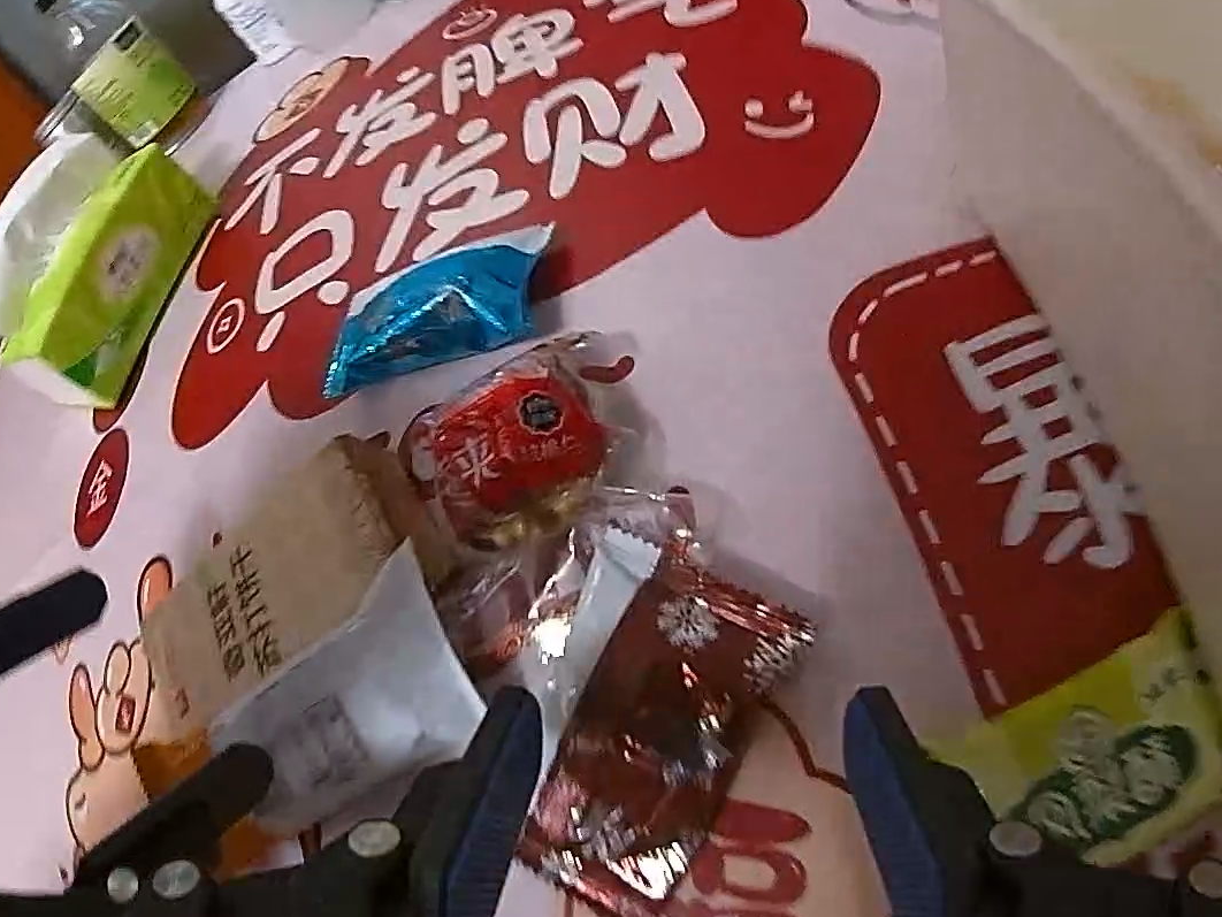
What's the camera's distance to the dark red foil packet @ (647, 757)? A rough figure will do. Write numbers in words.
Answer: Six inches
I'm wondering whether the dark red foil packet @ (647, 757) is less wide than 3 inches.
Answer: Yes
